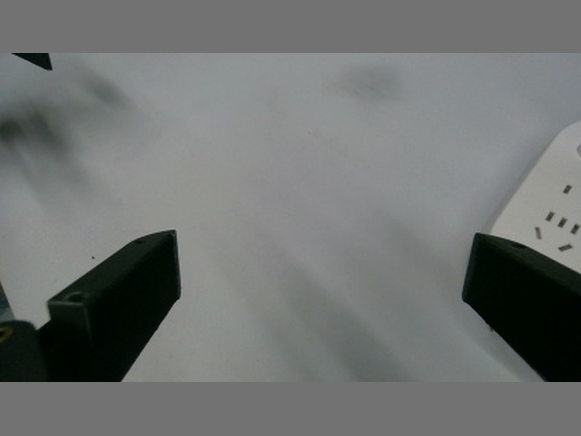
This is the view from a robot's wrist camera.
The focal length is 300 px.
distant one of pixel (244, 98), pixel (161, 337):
pixel (244, 98)
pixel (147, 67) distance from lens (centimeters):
34.9
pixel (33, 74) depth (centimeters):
37.6
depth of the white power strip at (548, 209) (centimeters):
16.7
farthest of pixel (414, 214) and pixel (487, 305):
pixel (414, 214)
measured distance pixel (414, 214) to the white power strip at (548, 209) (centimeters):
7.2
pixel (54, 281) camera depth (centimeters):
22.2
